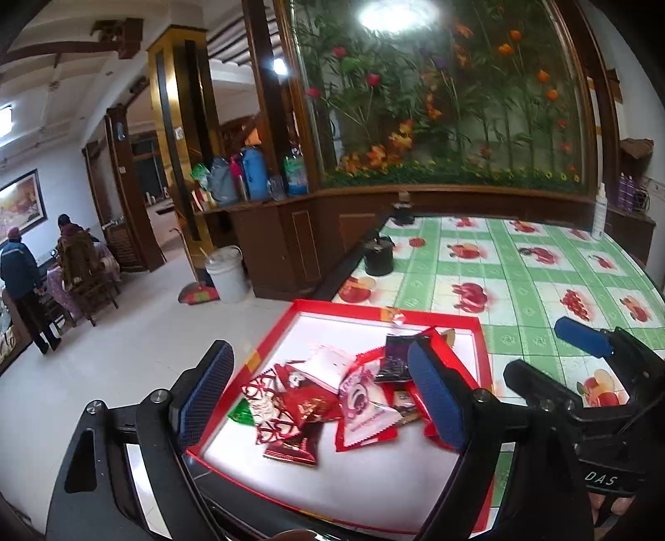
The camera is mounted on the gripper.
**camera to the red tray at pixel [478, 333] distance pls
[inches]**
10.6

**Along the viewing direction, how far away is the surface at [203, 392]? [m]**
0.078

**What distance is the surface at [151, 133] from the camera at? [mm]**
3539

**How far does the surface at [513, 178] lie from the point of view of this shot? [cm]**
105.5

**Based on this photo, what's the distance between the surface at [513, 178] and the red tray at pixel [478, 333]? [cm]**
132.7

